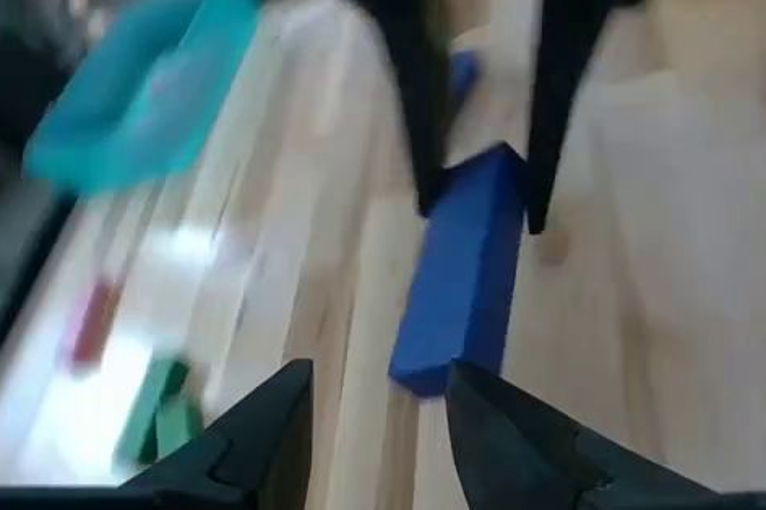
Q: State which way the green block seen at x=137, y=450 must move sideways for it to be horizontally centred in the photo.
A: right
Q: To get to the green block seen at x=137, y=450, must the blue block seen at x=461, y=288 move right or left in the picture?
A: left
Q: For the green block seen at x=137, y=450 to reach the blue block seen at x=461, y=288, which vertical direction in the image does it need to move?
A: up
